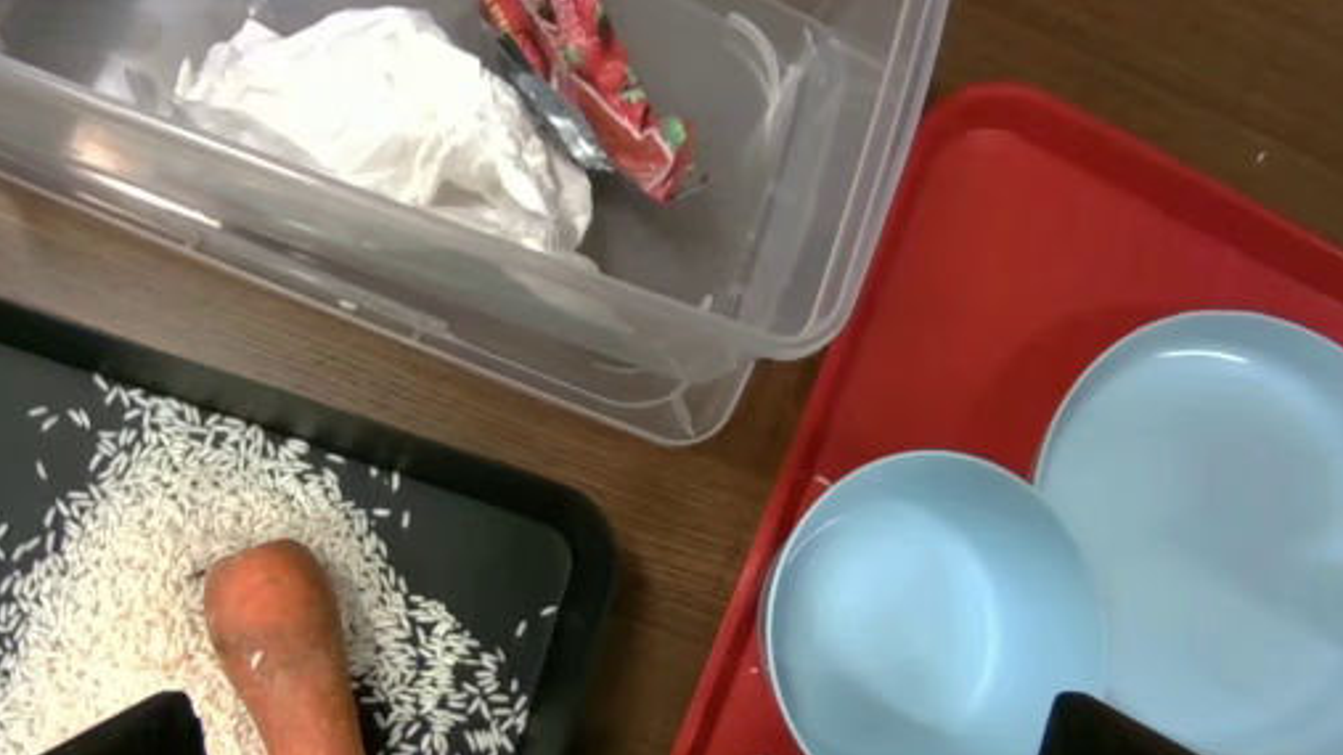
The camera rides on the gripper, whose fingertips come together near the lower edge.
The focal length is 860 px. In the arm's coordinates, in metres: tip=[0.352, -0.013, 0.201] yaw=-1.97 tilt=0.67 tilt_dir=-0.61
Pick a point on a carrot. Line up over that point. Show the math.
Carrot: at (271, 613)
Spot straight below the gripper: (527, 643)
Offset right in the image ≈ -0.077 m
Offset up in the image ≈ 0.010 m
Image right, in the arm's axes = (cos(yaw), sin(yaw)) = (cos(-1.97), sin(-1.97)) = (-0.389, -0.921)
Image up, in the arm's axes = (-sin(yaw), cos(yaw)) = (0.921, -0.389)
Move = offset right · image right + offset up · image up = -0.077 · (-0.389, -0.921) + 0.010 · (0.921, -0.389) = (0.039, 0.067) m
New position = tip + move = (0.352, -0.013) + (0.039, 0.067) = (0.391, 0.054) m
Length of the move = √(0.039² + 0.067²) = 0.078 m
Already lined up (within 0.02 m)? 0.078 ≥ 0.02, so no
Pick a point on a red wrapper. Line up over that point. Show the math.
Red wrapper: at (541, 3)
Spot straight below the gripper: (527, 643)
Offset right in the image ≈ -0.003 m
Offset up in the image ≈ 0.232 m
Image right, in the arm's axes = (cos(yaw), sin(yaw)) = (cos(-1.97), sin(-1.97)) = (-0.389, -0.921)
Image up, in the arm's axes = (-sin(yaw), cos(yaw)) = (0.921, -0.389)
Move = offset right · image right + offset up · image up = -0.003 · (-0.389, -0.921) + 0.232 · (0.921, -0.389) = (0.215, -0.087) m
New position = tip + move = (0.352, -0.013) + (0.215, -0.087) = (0.567, -0.100) m
Length of the move = √(0.215² + (-0.087)²) = 0.232 m
Already lined up (within 0.02 m)? 0.232 ≥ 0.02, so no
